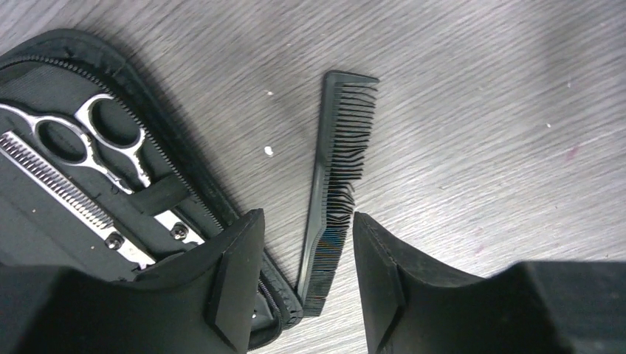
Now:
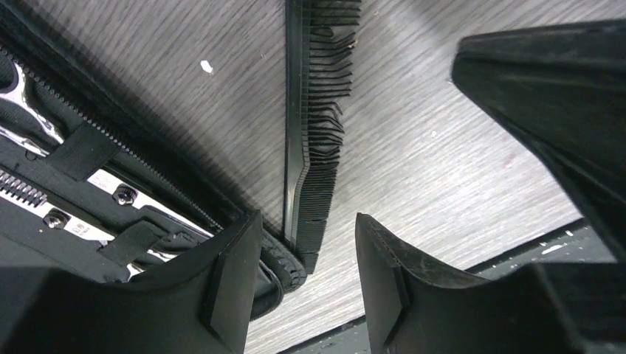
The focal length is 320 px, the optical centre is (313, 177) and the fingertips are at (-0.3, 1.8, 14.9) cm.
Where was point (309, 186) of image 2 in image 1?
[323, 245]
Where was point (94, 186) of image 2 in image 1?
[158, 221]
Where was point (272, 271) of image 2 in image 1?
[275, 305]
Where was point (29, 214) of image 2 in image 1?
[91, 234]
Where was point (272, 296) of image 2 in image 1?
[271, 330]
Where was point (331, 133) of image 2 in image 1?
[344, 205]
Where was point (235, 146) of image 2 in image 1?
[272, 208]
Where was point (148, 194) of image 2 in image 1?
[197, 233]
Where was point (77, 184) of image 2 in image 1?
[141, 216]
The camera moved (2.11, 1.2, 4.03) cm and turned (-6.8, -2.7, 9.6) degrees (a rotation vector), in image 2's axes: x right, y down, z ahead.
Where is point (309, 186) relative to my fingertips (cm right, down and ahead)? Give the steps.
In image 1: (323, 245)
Lens distortion: small
With the camera's turn undone = (323, 245) rotated by (6.8, 2.7, -9.6) degrees = (346, 203)
Shift in x = 346 - 309 = 37 px
Pixels from centre = 346 - 313 = 33 px
Depth = (focal length * move right - pixels from centre * move ahead) / shift = (320 * 2.11 - 33 * 4.03) / 37 = (675.2 - 132.99) / 37 = 542.21 / 37 = 14.7 cm
Right of the camera = (x - centre x) * depth / focal length = (309 - 313) * 14.7 / 320 = -0.2 cm
Down from the camera = (y - centre y) * depth / focal length = (186 - 177) * 14.7 / 320 = 0.4 cm
Offset = (right, down, depth) - fingertips = (-0.2, 0.4, 14.7) - (-0.3, 1.8, 14.9) = (0.1, -1.4, -0.2) cm
If I closed now, would that point be between the fingertips? maybe
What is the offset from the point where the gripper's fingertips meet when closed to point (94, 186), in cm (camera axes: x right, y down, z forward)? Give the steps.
In image 1: (158, 221)
Lens distortion: small
With the camera's turn undone = (158, 221) rotated by (6.8, 2.7, -9.6) degrees = (184, 205)
Shift in x = 184 - 94 = 90 px
Pixels from centre = 184 - 313 = -129 px
Depth = (focal length * move right - pixels from centre * move ahead) / shift = (320 * 2.11 - (-129) * 4.03) / 90 = (675.2 - (-519.87)) / 90 = 1195.07 / 90 = 13.3 cm
Right of the camera = (x - centre x) * depth / focal length = (94 - 313) * 13.3 / 320 = -9.1 cm
Down from the camera = (y - centre y) * depth / focal length = (186 - 177) * 13.3 / 320 = 0.4 cm
Offset = (right, down, depth) - fingertips = (-9.1, 0.4, 13.3) - (-0.3, 1.8, 14.9) = (-8.8, -1.4, -1.6) cm
If I closed now, would that point be between the fingertips? no
